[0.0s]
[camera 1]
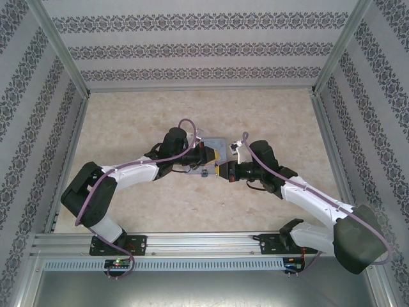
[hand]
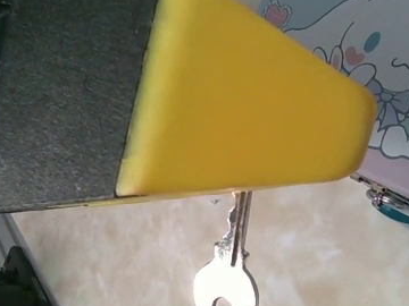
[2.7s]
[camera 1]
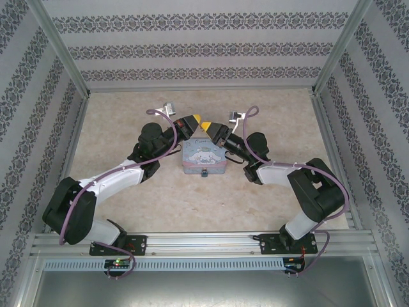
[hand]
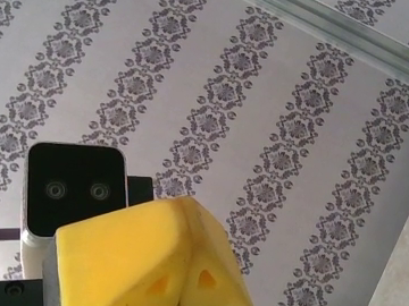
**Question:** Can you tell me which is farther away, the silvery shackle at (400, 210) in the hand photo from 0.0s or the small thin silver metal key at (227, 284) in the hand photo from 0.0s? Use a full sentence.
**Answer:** Between the silvery shackle at (400, 210) in the hand photo from 0.0s and the small thin silver metal key at (227, 284) in the hand photo from 0.0s, the one lying at greater depth is the silvery shackle.

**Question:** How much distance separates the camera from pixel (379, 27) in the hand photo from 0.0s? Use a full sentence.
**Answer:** From where the picture was taken, pixel (379, 27) in the hand photo from 0.0s is about 16.7 centimeters away.

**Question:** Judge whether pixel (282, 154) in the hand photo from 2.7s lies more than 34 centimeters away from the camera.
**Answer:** yes

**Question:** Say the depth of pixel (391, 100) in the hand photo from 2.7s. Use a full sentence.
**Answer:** In camera coordinates, pixel (391, 100) in the hand photo from 2.7s has a depth of 76.1 centimeters.

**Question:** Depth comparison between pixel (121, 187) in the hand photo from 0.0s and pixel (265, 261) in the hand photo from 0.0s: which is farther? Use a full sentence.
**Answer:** Between pixel (265, 261) in the hand photo from 0.0s and pixel (121, 187) in the hand photo from 0.0s, the one that lies farther from the camera is pixel (265, 261) in the hand photo from 0.0s.

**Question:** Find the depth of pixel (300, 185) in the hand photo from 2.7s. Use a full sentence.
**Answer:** The camera sees pixel (300, 185) in the hand photo from 2.7s at a depth of 73.0 centimeters.

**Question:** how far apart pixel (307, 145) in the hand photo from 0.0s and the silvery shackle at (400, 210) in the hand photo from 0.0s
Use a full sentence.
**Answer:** The vector from pixel (307, 145) in the hand photo from 0.0s to the silvery shackle at (400, 210) in the hand photo from 0.0s has a length of 12.7 centimeters.

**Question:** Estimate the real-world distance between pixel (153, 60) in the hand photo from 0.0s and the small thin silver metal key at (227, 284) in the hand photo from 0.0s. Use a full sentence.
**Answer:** The 3D distance between pixel (153, 60) in the hand photo from 0.0s and the small thin silver metal key at (227, 284) in the hand photo from 0.0s comes to 4.8 centimeters.

